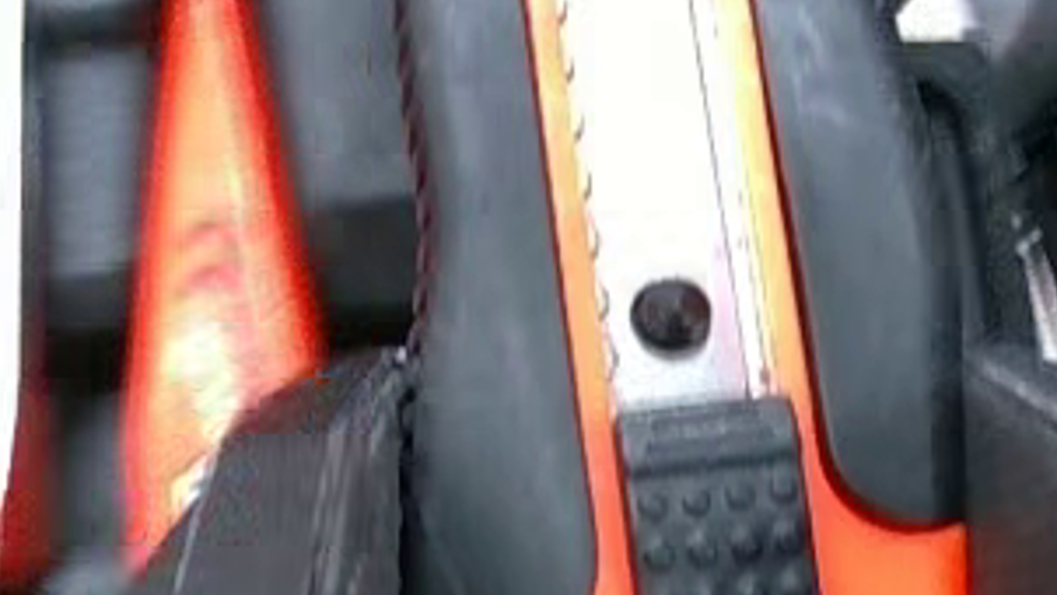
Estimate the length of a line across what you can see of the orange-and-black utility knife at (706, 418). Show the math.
Actual span: about 3.6 cm
Edges: (413, 426), (955, 413)
Apparent span = sqrt((955 - 413)^2 + (426 - 413)^2) = 542 px
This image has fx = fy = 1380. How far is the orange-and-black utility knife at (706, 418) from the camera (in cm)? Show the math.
Distance = focal length * actual span / apparent span = 1380 * 3.6 / 542 = 9.2 cm
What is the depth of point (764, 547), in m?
0.09
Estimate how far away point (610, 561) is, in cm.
8.9
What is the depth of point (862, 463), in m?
0.09
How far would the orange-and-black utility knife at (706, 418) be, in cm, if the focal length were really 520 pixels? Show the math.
Distance = focal length * actual span / apparent span = 520 * 3.6 / 542 = 3.5 cm
